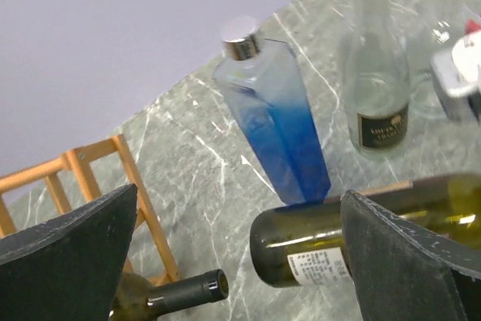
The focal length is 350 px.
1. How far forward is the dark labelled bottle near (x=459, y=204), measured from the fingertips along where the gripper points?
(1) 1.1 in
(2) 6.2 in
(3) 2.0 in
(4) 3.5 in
3
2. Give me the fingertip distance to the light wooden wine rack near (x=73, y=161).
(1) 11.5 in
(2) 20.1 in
1
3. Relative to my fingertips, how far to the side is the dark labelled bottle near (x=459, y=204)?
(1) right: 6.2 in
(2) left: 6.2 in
1
